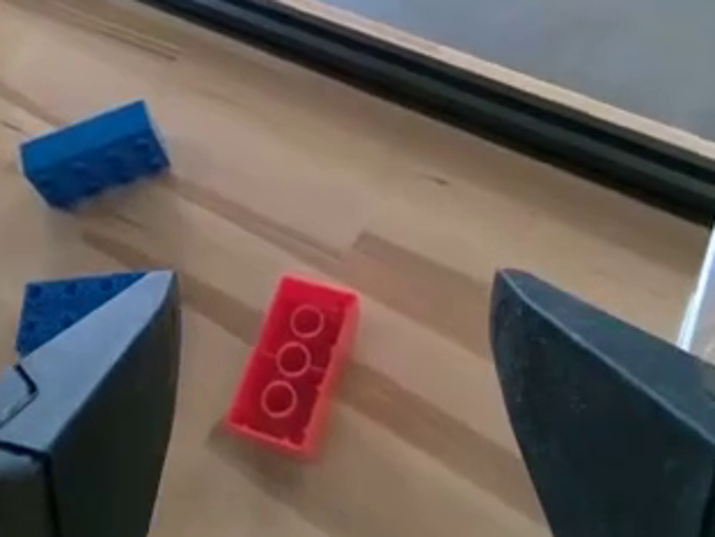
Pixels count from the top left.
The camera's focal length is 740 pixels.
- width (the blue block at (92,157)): 3.5 cm
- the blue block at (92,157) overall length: 6.3 cm
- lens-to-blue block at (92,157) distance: 35.3 cm
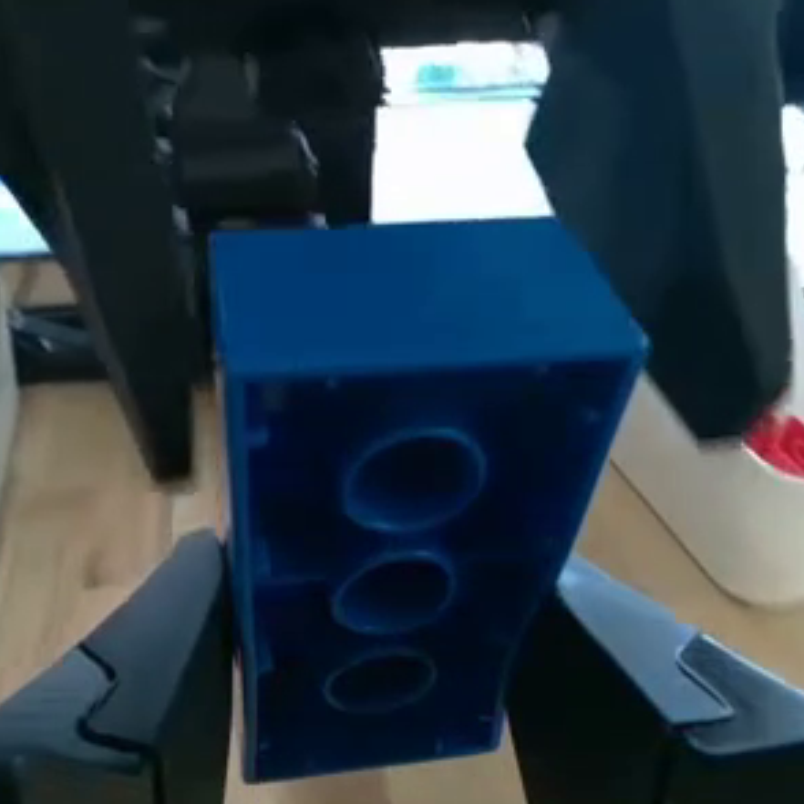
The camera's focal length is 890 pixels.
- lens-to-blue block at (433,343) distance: 6.5 cm
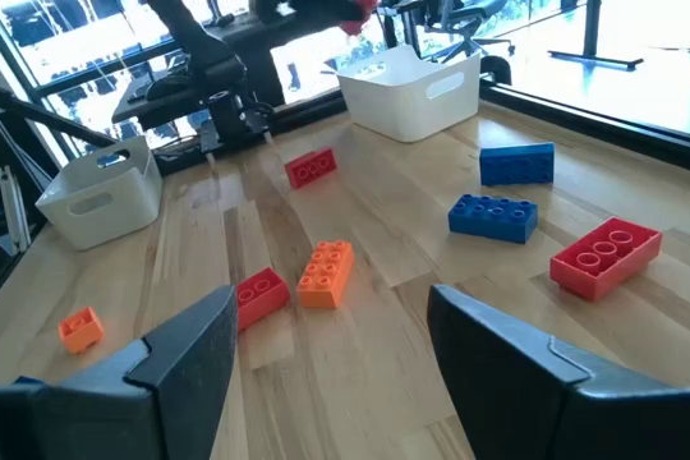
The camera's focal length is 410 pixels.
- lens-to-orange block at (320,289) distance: 33.3 cm
